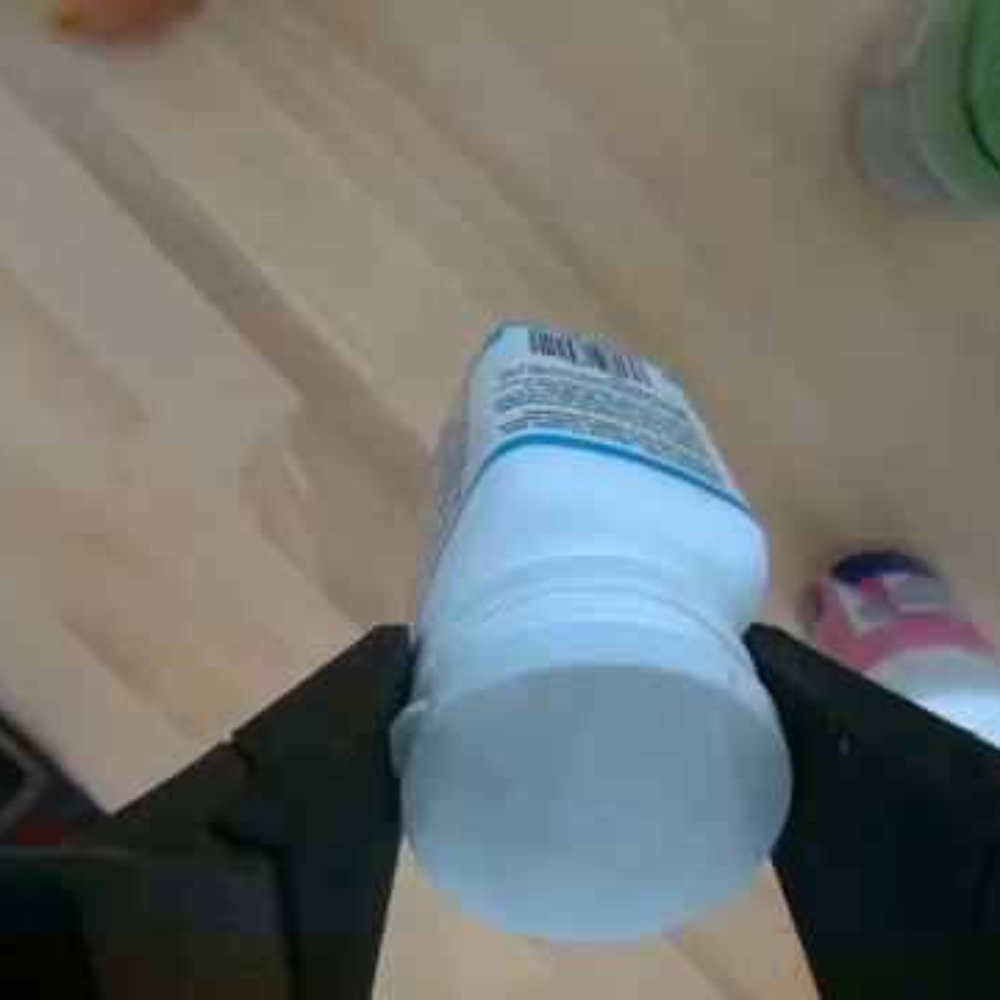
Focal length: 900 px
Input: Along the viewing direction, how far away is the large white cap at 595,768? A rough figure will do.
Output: 9 centimetres
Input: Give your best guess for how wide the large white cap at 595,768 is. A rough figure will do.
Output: 4 centimetres
